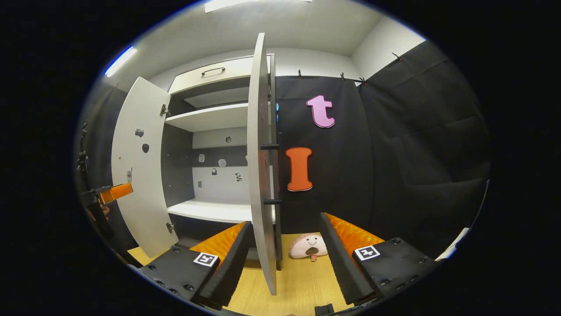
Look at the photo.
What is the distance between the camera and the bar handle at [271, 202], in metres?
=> It's 0.210m away.
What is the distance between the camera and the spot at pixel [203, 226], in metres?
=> It's 0.644m away.
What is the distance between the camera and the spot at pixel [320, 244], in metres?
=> It's 0.578m away.
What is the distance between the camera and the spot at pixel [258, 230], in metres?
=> It's 0.190m away.
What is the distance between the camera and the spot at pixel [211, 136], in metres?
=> It's 0.771m away.
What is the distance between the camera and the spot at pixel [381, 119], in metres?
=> It's 0.787m away.
